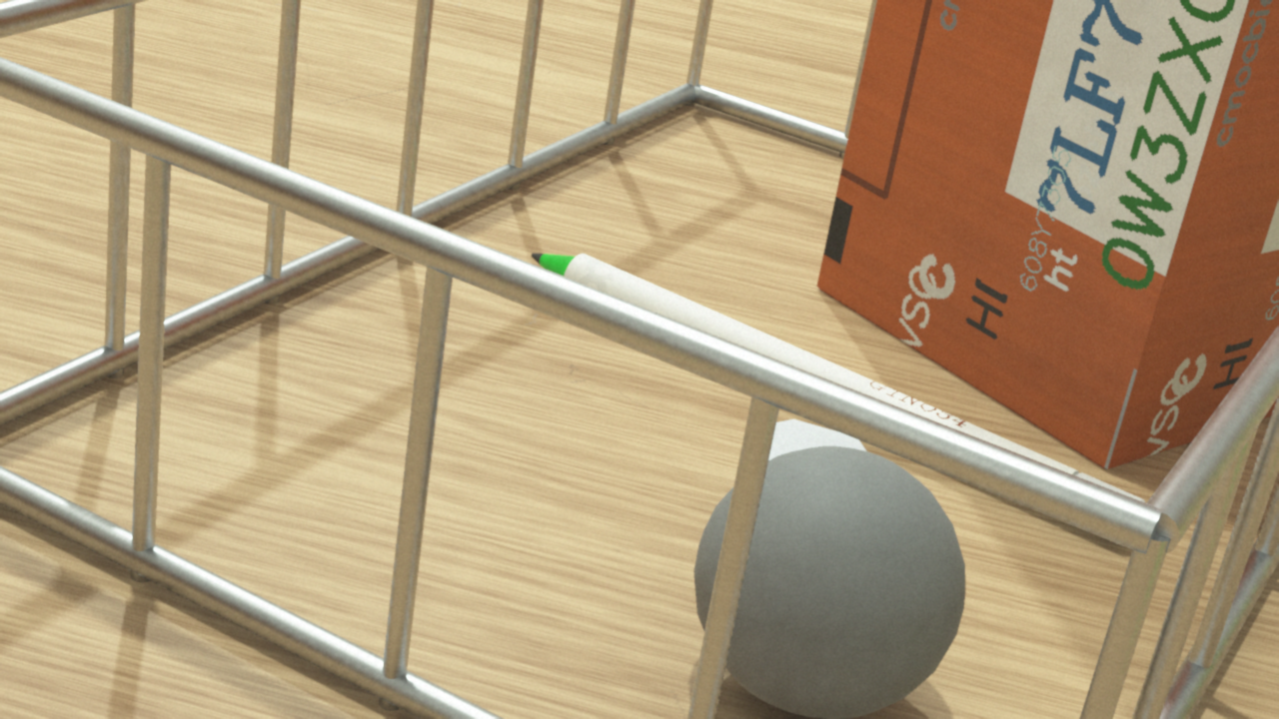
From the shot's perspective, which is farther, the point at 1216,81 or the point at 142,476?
the point at 1216,81

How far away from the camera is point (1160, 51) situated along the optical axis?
0.372 metres

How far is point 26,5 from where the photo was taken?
1.049ft

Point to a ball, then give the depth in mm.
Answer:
(839,584), 287 mm

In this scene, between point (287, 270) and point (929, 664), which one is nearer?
point (929, 664)

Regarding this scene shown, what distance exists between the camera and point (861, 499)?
293 mm

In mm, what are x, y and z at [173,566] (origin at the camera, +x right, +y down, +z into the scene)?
(-75, 33, 312)

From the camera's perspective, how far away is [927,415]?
39.1 cm

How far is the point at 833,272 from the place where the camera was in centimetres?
45.5

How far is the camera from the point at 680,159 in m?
0.523

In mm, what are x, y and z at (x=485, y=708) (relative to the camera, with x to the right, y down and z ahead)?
(-24, 54, 302)

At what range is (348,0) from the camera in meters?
0.601

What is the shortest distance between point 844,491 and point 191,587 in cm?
10.5

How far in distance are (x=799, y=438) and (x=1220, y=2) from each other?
11.3cm

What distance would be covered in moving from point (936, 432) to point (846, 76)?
0.388 meters

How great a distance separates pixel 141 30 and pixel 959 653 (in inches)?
12.75

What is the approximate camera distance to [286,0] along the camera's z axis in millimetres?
382
